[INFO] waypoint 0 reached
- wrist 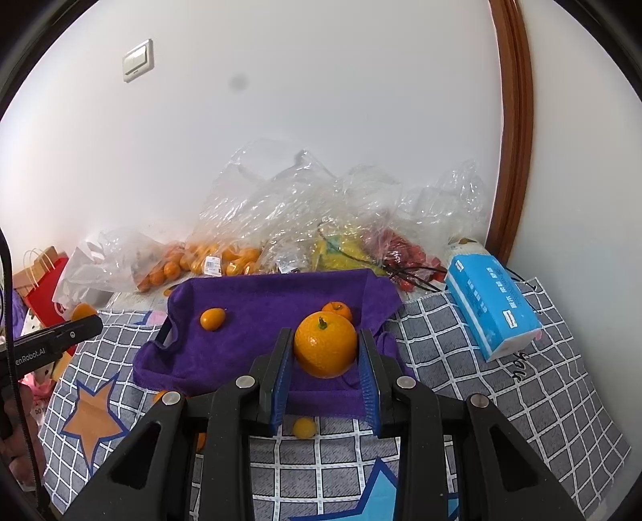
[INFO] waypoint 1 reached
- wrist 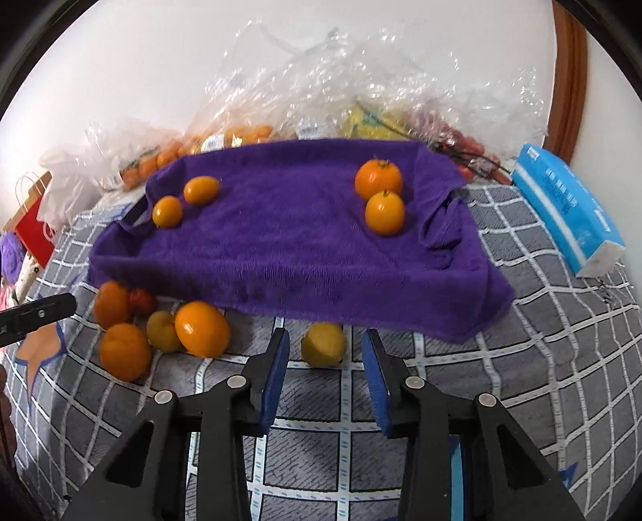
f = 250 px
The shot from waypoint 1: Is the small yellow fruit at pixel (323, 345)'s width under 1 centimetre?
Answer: No.
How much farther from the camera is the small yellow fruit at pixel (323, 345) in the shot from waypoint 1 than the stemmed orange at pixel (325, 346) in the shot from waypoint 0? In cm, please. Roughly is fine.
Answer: 2 centimetres.
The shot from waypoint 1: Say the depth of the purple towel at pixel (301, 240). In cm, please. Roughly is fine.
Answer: 19 centimetres.
